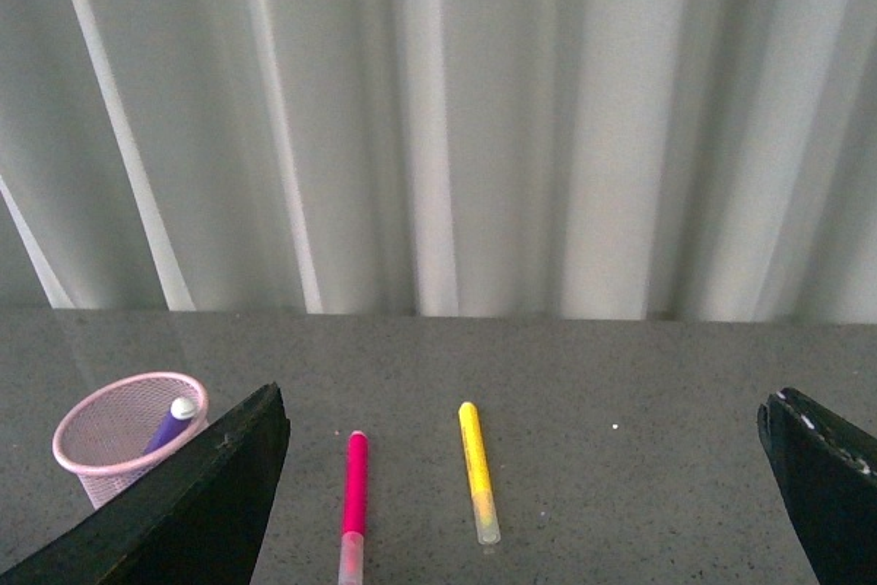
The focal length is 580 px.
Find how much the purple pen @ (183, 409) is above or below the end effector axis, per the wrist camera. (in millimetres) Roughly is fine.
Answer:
down: 191
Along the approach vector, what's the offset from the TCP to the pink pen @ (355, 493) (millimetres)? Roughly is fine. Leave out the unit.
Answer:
211
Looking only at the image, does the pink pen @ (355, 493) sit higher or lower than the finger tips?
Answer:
Lower.
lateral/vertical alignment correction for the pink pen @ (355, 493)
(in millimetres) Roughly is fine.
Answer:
left: 91 / down: 283
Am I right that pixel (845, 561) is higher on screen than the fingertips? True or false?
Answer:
False.
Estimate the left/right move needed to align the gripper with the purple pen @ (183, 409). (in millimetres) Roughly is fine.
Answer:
left: 191
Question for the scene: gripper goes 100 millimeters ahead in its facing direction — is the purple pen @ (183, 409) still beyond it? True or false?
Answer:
True.
